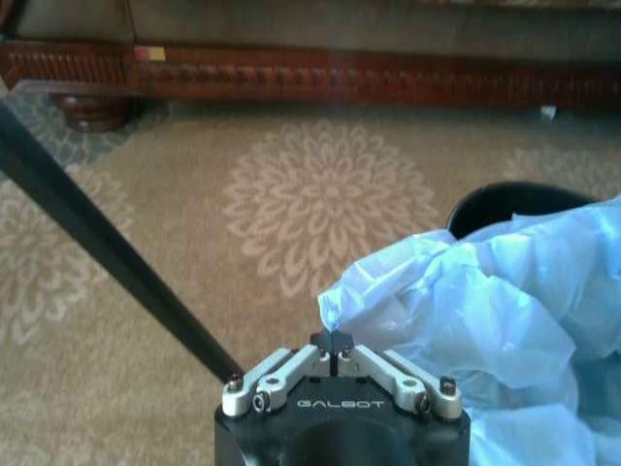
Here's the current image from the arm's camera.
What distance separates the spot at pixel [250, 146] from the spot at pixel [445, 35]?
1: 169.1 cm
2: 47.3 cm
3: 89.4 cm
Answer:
2
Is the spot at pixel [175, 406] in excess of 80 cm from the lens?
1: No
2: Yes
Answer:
1
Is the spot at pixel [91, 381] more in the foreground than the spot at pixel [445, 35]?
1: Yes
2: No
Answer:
1
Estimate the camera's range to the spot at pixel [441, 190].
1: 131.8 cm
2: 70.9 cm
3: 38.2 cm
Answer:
2
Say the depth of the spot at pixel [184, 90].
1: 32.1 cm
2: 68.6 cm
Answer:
2
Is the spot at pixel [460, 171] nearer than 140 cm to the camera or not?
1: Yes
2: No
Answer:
1
